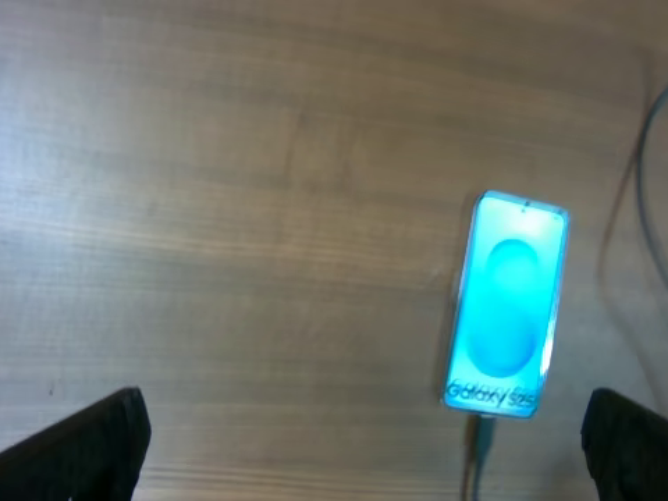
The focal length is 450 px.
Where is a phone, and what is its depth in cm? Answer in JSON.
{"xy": [511, 280], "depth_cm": 30.9}
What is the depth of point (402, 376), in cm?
29.9
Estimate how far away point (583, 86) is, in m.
0.336
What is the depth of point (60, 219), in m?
0.257
